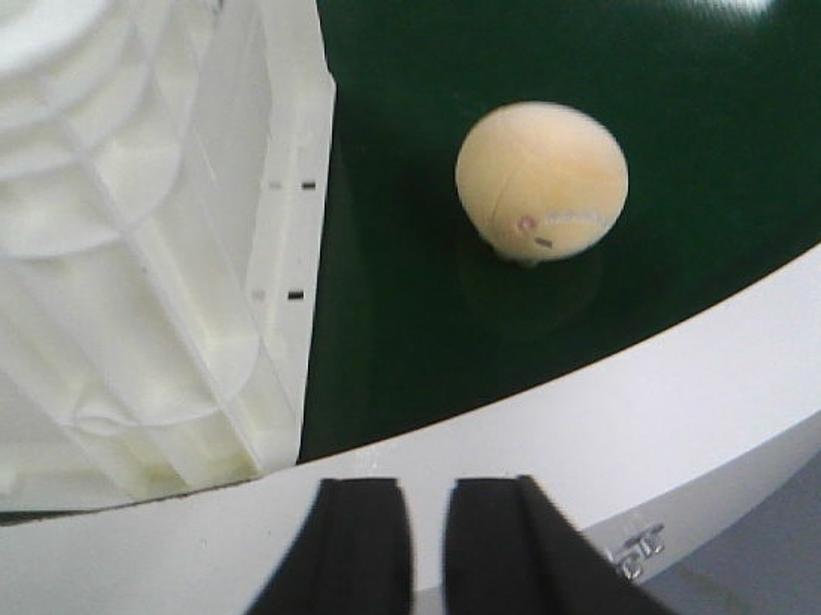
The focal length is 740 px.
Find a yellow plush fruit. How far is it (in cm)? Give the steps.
Pixel: (540, 171)
Edge pixels: (468, 215), (615, 142)
Apparent size = √((615 - 468)² + (215 - 142)²) = 164 px
Real size ≈ 7.7 cm
Distance from the camera = focal length × real size / apparent size = 740 × 7.7 / 164 = 34.7 cm
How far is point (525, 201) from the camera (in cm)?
33.8
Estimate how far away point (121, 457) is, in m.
0.264
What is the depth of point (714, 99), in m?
0.471
